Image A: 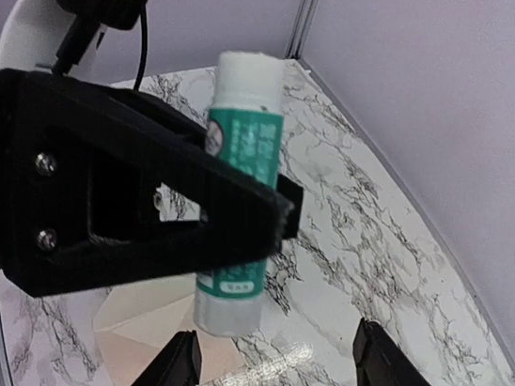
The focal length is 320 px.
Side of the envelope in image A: left.
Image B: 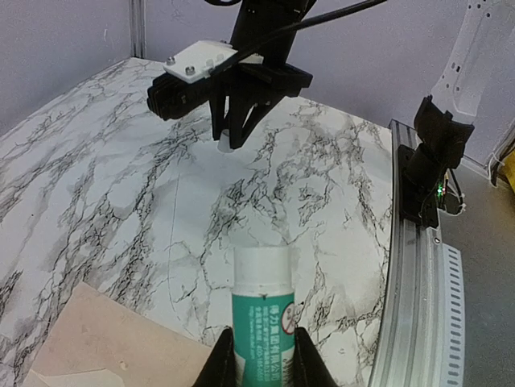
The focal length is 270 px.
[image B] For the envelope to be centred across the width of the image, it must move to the right.
